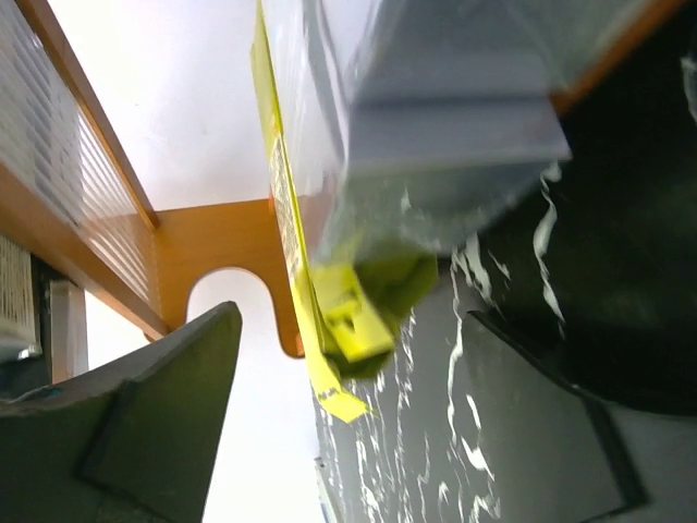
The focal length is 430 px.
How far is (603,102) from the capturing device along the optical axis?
0.292 feet

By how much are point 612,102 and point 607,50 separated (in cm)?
3.0

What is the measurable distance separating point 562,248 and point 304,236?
2.54 inches

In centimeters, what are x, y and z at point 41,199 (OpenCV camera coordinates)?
(-13.9, -2.9, 18.8)

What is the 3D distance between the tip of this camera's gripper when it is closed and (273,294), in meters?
0.34

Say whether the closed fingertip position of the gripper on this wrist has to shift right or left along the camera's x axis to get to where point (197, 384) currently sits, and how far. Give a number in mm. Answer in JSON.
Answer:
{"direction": "left", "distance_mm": 39}

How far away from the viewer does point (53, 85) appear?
0.768ft

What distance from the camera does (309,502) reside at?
0.70 m

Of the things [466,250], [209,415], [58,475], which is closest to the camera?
[58,475]

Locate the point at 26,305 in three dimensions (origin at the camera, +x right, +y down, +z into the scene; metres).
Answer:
(-0.130, 0.016, 0.168)

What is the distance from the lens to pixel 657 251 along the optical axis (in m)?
0.08

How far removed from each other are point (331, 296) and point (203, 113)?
489mm

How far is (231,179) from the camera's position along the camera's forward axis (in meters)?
0.56

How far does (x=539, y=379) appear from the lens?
0.289 feet

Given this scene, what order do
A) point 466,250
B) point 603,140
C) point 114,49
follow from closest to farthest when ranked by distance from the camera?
point 603,140 → point 466,250 → point 114,49

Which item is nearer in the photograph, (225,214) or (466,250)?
(466,250)

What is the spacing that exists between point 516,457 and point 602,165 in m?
0.07

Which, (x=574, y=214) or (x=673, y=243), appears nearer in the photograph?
(x=673, y=243)

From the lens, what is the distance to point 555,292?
11.1cm

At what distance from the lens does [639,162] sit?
8.4 cm

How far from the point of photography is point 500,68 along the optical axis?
0.190 feet

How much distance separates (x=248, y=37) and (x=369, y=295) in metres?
0.53

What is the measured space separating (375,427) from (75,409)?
10.29 inches

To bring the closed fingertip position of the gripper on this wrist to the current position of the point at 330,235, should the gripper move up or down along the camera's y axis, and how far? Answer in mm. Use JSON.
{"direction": "up", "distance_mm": 25}

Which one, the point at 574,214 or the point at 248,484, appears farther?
the point at 248,484

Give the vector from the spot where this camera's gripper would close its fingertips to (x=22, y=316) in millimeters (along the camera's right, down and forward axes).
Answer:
(-127, 0, 15)

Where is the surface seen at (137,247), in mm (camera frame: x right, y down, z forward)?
(-193, -16, 380)
